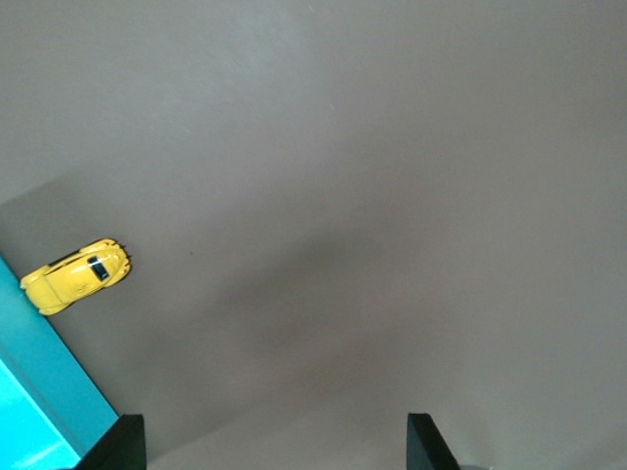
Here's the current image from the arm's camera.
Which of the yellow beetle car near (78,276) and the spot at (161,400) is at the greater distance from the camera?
the spot at (161,400)

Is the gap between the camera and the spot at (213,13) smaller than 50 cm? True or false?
true

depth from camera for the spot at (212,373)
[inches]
about 20.0 in

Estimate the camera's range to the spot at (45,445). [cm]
about 50.2 cm

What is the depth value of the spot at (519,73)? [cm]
about 47.2 cm

